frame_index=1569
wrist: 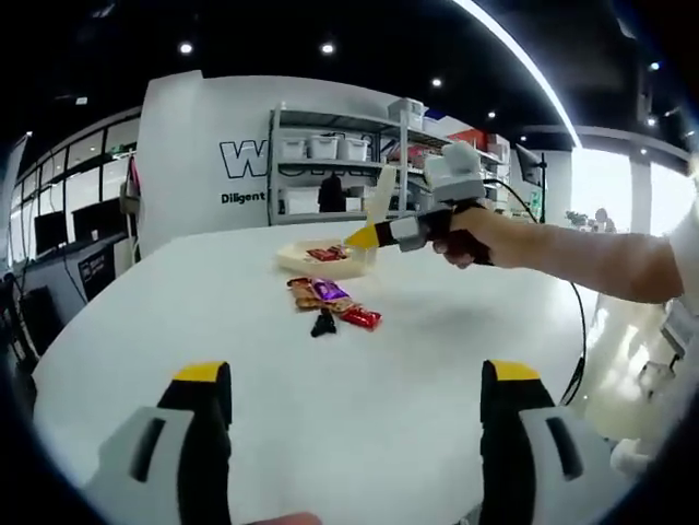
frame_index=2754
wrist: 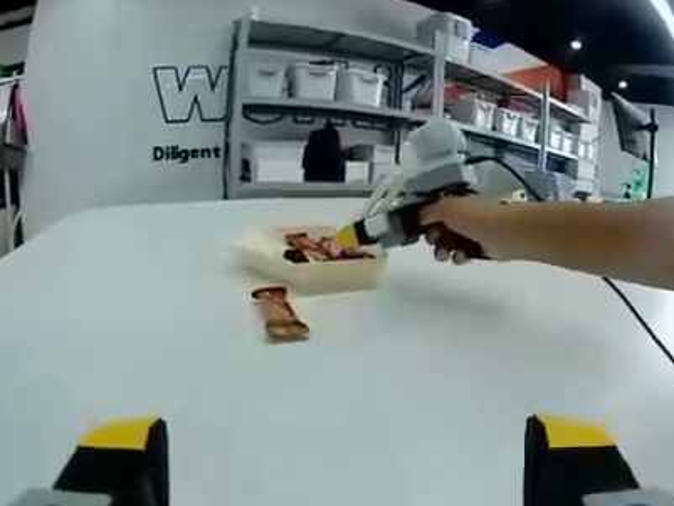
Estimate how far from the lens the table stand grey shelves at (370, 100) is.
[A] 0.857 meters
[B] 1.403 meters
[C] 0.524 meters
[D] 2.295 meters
D
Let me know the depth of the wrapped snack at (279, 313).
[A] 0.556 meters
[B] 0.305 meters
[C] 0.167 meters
B
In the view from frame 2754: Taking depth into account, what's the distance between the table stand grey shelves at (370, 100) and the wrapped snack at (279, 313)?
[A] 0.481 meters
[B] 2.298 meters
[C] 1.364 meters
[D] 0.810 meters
B
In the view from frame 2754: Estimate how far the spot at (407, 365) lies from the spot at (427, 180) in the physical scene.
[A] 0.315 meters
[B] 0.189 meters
B
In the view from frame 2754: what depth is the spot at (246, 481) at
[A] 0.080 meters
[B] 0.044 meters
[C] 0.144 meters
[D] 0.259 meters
C
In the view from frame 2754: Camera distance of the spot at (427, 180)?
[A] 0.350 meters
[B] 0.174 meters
A
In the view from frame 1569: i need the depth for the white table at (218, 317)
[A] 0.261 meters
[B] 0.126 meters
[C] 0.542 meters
A
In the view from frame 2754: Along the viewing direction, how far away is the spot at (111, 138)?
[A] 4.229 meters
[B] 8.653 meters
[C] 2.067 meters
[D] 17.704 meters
C
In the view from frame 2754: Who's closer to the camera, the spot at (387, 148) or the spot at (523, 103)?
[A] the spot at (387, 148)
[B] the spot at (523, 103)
A
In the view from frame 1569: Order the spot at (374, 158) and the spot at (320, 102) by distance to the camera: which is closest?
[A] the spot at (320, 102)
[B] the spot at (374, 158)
A
